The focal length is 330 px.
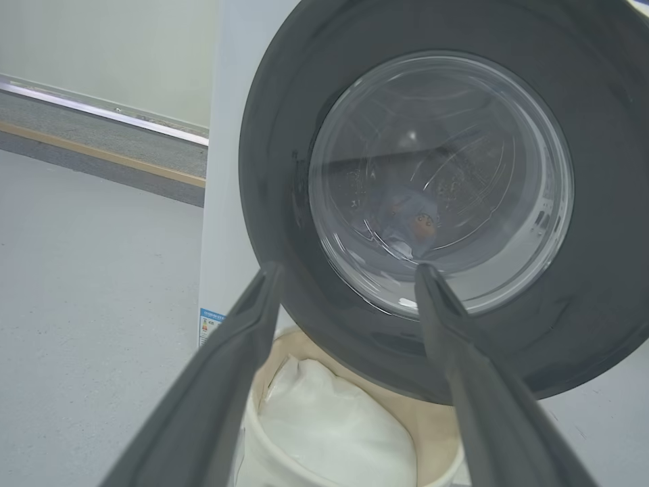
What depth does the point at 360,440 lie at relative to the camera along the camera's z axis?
1.756ft

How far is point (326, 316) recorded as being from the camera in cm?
48.4

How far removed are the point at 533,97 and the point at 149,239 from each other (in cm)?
110.6

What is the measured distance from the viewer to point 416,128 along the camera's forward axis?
0.456m

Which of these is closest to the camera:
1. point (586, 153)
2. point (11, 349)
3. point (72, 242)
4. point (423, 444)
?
point (586, 153)

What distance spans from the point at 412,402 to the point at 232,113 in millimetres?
540

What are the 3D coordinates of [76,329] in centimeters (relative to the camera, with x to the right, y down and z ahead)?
(-53.6, 18.6, 76.0)

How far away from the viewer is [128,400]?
25.21 inches

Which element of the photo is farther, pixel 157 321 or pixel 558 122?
pixel 157 321

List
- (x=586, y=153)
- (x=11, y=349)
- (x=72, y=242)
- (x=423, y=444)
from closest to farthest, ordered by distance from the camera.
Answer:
1. (x=586, y=153)
2. (x=423, y=444)
3. (x=11, y=349)
4. (x=72, y=242)

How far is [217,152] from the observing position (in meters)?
0.485

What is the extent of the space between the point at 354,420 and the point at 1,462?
541 mm

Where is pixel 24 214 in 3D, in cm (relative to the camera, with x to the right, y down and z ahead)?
(-94.0, -9.3, 109.8)

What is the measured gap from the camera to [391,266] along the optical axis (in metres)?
0.541

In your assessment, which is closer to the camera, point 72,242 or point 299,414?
point 299,414

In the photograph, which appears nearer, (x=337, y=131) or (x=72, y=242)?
(x=337, y=131)

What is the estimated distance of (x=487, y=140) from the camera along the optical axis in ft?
1.441

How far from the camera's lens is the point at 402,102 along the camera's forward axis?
1.418 ft

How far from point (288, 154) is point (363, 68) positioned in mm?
146

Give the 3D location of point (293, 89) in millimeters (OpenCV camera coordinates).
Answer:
(-39, -190, 409)

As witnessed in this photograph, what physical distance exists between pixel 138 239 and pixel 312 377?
0.789m

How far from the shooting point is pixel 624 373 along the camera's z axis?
3.061 ft

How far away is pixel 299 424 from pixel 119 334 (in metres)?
0.472
